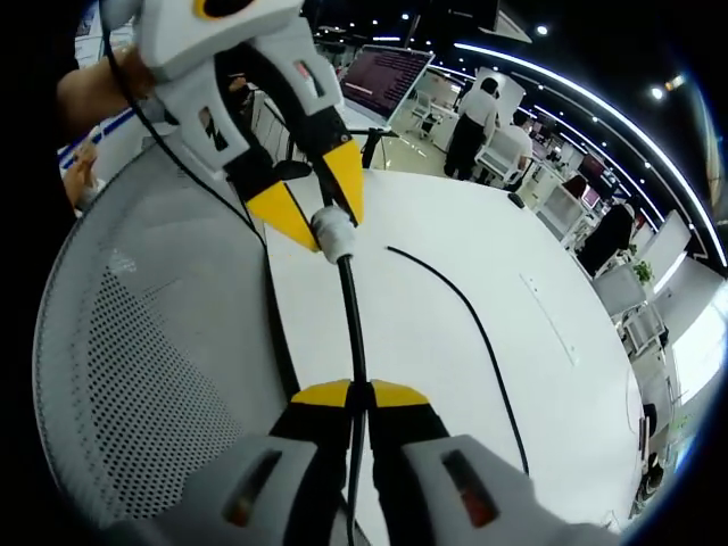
(1) How far is pixel (560, 309) from where the picture was taken? Use inches.
Solution: 19.7 in
(2) Taking pixel (415, 398) as the reference, how far behind it is pixel (474, 337) in depth? Use inches.
Solution: 10.8 in
(3) Is pixel (505, 347) more than 30 in from where the picture was taken?
Solution: Nope
